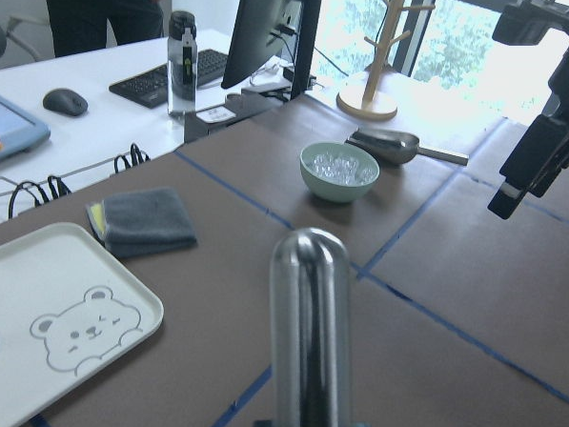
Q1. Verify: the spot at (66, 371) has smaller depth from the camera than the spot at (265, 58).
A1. yes

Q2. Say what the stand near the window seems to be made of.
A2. It seems to be made of light-coloured wood.

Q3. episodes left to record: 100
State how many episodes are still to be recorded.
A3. 100 episodes

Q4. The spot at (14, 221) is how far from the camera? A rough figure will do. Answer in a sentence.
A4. From the look of it, the spot at (14, 221) is 59 centimeters from the camera.

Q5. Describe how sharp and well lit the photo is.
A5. The scene is bright with daylight and mostly clear, though a little soft.

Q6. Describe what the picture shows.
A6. A brown tabletop marked with blue lines holds a tray with a bear drawing, a folded grey cloth, a pale green bowl of clear pieces, a metal scoop and a shiny rounded metal cylinder, with a desk and computer gear behind.

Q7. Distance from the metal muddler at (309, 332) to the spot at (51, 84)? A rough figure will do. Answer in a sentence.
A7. The Euclidean distance from the spot at (51, 84) to the metal muddler at (309, 332) measures 124 centimeters.

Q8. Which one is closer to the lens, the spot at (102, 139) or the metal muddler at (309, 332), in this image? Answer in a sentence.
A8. Of the spot at (102, 139) and the metal muddler at (309, 332), the shallower in depth is the metal muddler at (309, 332).

